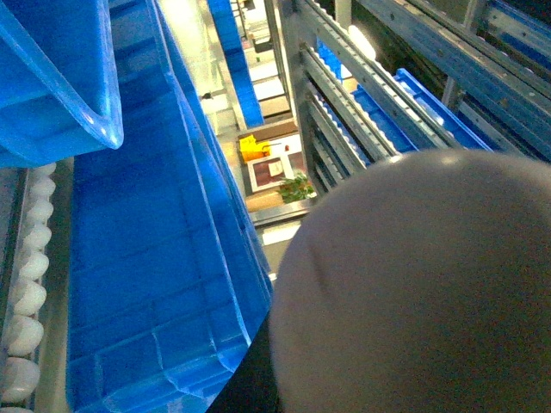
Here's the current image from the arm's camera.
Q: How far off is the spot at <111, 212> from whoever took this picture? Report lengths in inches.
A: 16.2in
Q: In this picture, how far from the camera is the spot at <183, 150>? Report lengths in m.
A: 0.454m
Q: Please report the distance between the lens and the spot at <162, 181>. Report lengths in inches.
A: 16.9in
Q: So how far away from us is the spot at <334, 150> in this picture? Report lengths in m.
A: 1.169m
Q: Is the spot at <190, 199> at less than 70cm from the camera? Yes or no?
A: yes
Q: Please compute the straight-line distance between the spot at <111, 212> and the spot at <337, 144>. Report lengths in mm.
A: 870mm
